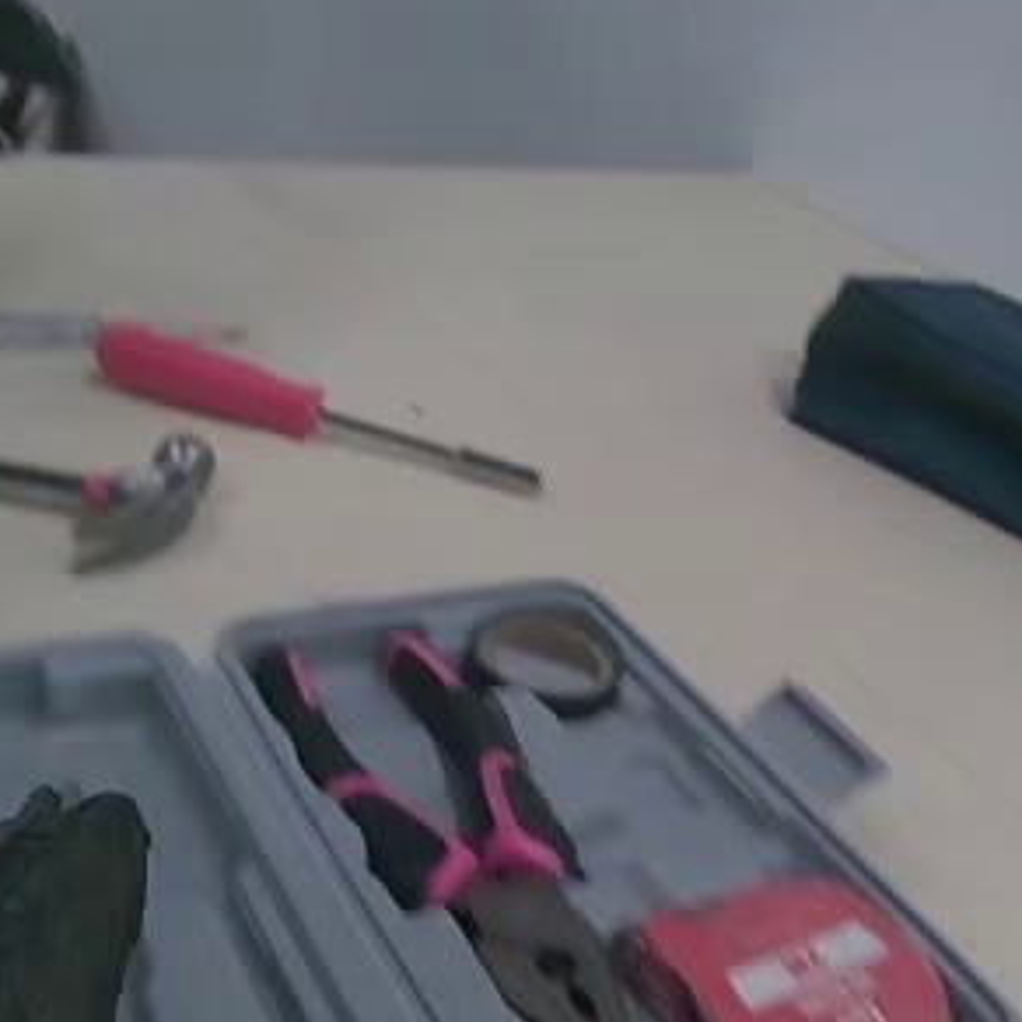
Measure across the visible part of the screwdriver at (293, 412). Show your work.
True size ≈ 16.8 cm
Edge pixels: (95, 344), (525, 493)
Size in pixels = √((525 - 95)² + (493 - 344)²) = 455 px
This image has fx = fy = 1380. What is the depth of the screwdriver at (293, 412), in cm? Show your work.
Distance = focal length · true size / size in pixels = 1380 · 16.8 / 455 = 51.0 cm
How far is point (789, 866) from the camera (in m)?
0.330
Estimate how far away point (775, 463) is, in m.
0.573
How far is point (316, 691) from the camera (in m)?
0.354
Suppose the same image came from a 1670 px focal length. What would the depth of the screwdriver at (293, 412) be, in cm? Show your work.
Distance = focal length · true size / size in pixels = 1670 · 16.8 / 455 = 61.7 cm
